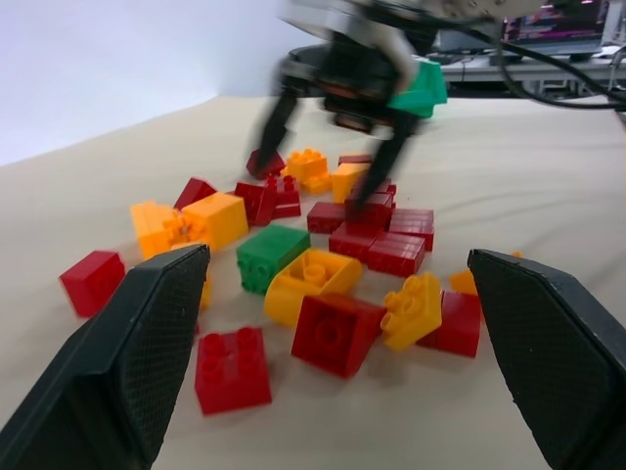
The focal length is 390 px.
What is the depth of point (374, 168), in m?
0.254
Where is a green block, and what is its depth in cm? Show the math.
Pixel: (277, 245)
Edge pixels: (241, 281), (292, 228)
Span in pixels = √((292 − 241)² + (281 − 228)²) = 74 px
True span ≈ 4.9 cm
Distance from the camera = focal length × true span ÷ span in pixels = 390 × 4.9 ÷ 74 = 25.8 cm
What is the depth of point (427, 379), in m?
0.179
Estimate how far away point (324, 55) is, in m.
0.227
